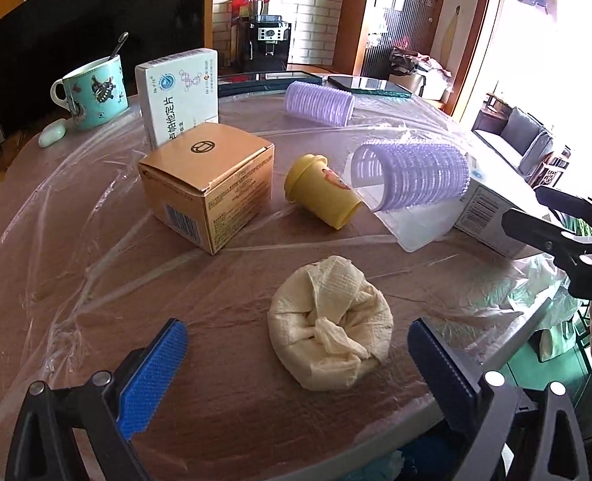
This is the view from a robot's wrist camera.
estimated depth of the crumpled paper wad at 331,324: 10.0 cm
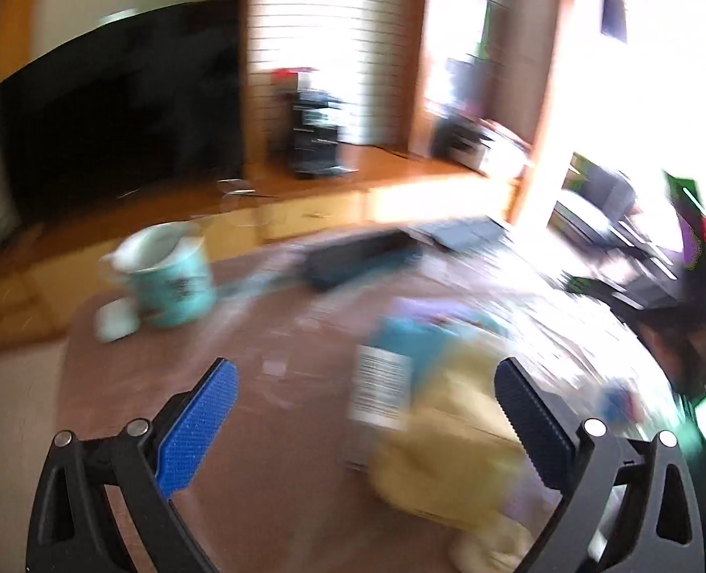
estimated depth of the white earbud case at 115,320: 26.7 cm
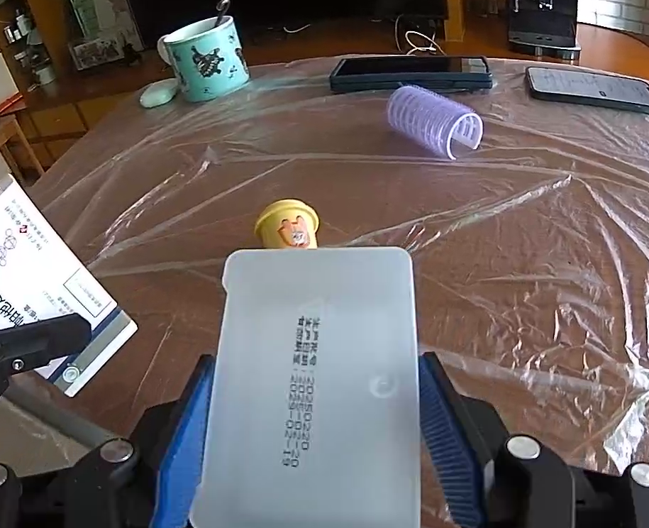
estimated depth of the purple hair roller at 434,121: 29.0 cm
